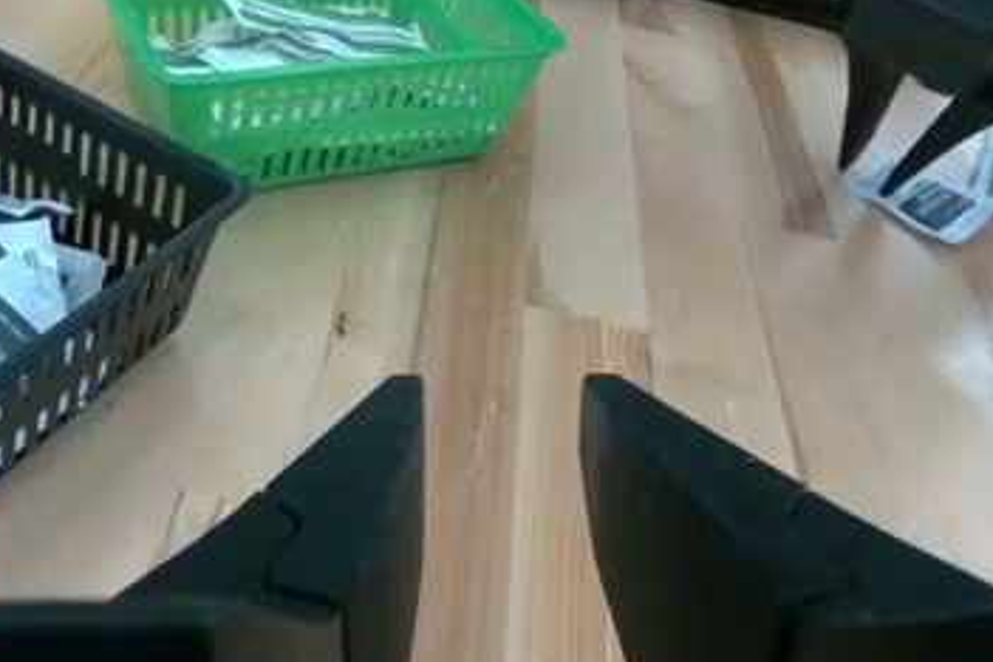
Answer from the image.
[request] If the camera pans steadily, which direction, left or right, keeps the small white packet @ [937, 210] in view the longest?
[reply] right
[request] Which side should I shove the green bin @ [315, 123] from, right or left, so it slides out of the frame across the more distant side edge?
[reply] left
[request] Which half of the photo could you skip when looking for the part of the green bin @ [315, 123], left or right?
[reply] right
